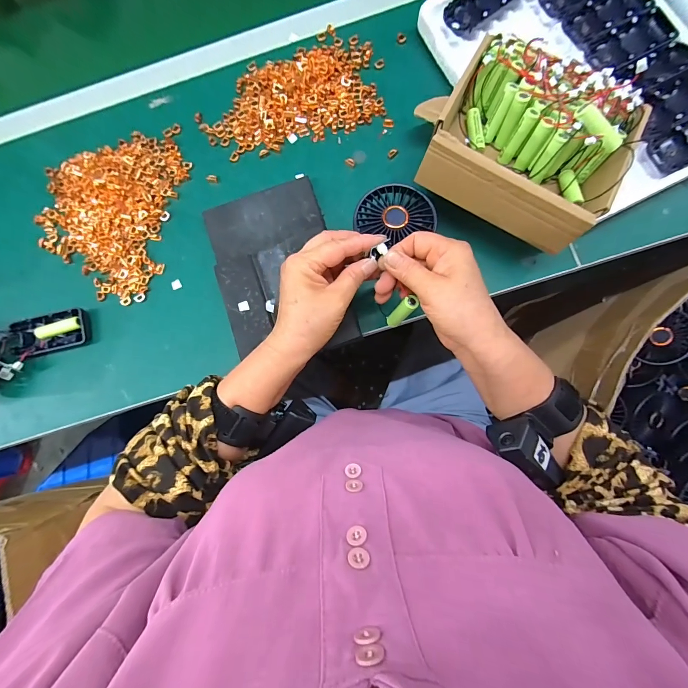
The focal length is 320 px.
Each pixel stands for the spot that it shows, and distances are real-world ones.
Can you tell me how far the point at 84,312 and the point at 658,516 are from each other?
1.967 ft

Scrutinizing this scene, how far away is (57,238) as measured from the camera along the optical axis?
40.4 cm

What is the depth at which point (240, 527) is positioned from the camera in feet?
0.657

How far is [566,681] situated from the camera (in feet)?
0.432

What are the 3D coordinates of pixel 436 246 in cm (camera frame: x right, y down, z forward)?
(7.6, -8.1, 26.3)

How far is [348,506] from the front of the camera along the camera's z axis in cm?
21.5

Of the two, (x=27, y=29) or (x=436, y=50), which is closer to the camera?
(x=436, y=50)

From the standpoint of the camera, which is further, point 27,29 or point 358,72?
point 27,29

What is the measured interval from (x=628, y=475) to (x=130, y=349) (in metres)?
0.515

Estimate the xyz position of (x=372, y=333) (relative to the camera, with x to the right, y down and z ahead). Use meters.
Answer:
(0.033, -0.012, 0.367)

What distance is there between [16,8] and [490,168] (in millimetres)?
945

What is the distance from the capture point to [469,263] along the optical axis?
0.252 meters

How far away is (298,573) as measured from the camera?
0.581ft

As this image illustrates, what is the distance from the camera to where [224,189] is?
401mm

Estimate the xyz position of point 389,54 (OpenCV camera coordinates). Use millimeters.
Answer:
(57, -365, 402)

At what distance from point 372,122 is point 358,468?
1.310 feet

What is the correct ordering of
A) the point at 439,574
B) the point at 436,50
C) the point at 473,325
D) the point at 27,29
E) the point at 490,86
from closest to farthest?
the point at 439,574, the point at 473,325, the point at 490,86, the point at 436,50, the point at 27,29

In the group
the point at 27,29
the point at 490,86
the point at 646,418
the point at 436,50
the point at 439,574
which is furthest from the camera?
the point at 27,29

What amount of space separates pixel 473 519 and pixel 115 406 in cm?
39.9

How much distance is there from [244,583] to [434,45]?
1.819 ft

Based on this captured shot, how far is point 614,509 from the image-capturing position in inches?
10.18

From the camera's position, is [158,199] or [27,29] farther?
[27,29]

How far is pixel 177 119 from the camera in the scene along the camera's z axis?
0.413 metres
